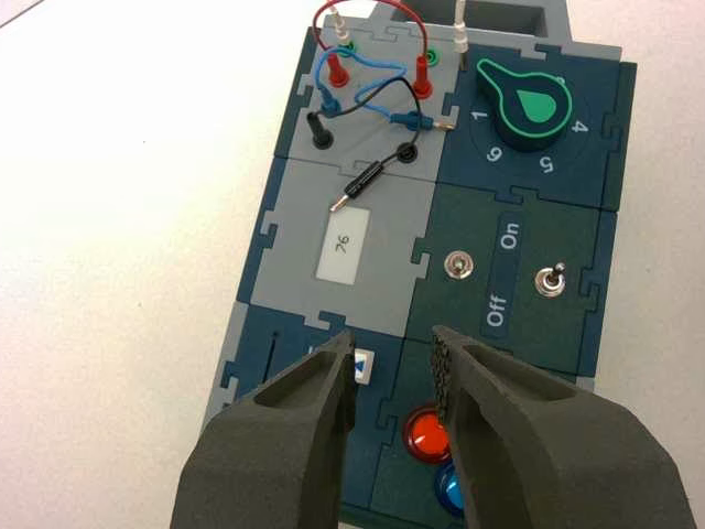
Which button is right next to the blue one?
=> The red button
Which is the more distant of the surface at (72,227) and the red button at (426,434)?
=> the surface at (72,227)
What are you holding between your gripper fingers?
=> Nothing that can be seen
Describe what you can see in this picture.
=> A two-fingered gripper is above a task board of interlocking grey, blue and green panels with a dial, toggle switches, coloured buttons, a slider and plugged-in cables, on a pale surface.
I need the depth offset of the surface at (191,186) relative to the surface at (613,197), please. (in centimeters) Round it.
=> approx. 13 cm
